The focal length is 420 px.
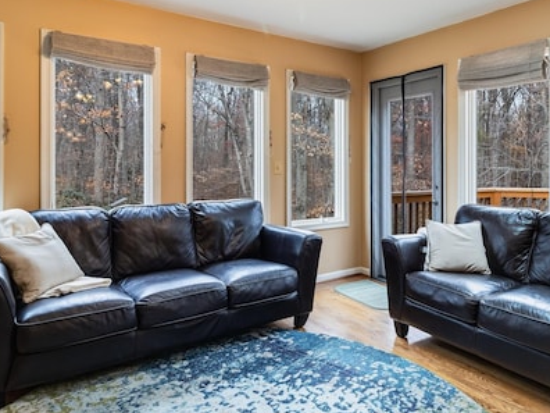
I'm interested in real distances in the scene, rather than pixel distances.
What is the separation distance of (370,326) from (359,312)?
303mm

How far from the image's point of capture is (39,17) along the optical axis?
2.98 meters

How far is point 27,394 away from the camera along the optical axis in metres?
2.39

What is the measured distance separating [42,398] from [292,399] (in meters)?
1.29

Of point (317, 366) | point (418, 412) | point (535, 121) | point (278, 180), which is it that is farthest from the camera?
point (278, 180)

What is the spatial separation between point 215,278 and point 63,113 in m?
1.69

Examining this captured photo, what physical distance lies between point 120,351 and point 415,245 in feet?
6.59

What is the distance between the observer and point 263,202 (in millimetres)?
4022

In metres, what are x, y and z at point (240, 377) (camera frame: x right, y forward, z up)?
(-0.18, 2.46, -0.96)

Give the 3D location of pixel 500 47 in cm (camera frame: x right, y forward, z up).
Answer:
(183, 316, 128)

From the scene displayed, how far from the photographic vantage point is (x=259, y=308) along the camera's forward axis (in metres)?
2.95

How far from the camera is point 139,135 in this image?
11.3 feet

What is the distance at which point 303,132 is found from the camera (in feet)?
14.0

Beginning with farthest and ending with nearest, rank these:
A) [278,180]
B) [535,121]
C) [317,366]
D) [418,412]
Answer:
[278,180], [535,121], [317,366], [418,412]

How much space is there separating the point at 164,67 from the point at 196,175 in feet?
3.09

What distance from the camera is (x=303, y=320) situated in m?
3.18

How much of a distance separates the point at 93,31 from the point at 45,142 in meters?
0.90

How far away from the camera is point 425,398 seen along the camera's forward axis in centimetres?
220

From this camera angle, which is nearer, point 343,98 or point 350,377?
point 350,377

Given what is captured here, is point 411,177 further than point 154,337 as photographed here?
Yes

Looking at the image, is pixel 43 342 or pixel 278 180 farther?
pixel 278 180

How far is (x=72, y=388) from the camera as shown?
2424mm

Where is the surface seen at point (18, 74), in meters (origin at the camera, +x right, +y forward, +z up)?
(-1.76, 2.97, 0.92)
